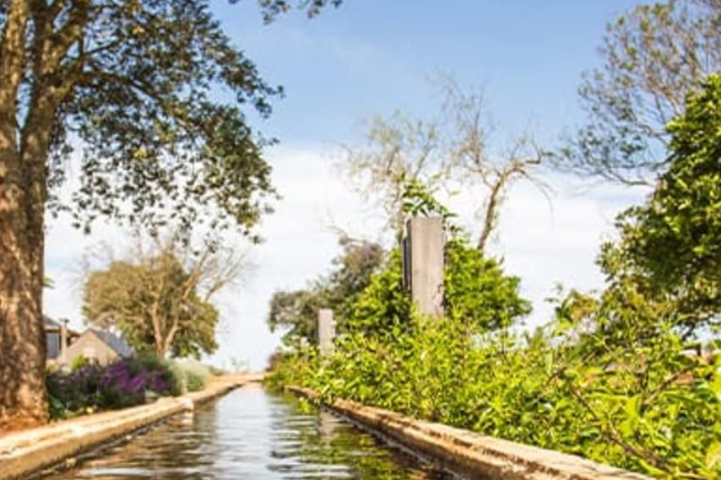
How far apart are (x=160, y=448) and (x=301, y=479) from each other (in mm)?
4227

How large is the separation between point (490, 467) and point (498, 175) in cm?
2760

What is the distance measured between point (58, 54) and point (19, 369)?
4.70 metres

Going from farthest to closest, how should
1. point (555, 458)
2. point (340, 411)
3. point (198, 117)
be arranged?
point (340, 411)
point (198, 117)
point (555, 458)

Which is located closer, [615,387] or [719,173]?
[615,387]

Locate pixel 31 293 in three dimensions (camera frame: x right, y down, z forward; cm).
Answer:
(-459, 74, 1307)

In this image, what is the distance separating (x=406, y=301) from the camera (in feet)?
50.5

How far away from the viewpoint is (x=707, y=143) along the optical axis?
20.7m

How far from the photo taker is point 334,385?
15.5m

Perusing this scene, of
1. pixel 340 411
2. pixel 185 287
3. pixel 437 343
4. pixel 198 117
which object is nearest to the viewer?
pixel 437 343

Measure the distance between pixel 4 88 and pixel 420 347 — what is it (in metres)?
6.71

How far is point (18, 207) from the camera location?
1276 cm

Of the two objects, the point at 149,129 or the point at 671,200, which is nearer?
the point at 149,129

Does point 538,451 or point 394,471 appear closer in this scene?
point 538,451

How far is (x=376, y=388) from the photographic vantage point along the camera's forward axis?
1501 cm

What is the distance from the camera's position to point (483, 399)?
9.43 m

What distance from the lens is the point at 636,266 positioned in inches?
1084

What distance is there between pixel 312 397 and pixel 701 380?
16.1 m

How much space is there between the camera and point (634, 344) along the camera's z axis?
733 centimetres

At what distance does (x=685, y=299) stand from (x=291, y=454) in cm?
1659

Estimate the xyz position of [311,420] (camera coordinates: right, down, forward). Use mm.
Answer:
(-886, 3256, 17214)

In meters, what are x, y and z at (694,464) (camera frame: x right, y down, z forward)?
(1.60, 1.09, 4.82)

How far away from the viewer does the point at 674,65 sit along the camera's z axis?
93.5 ft
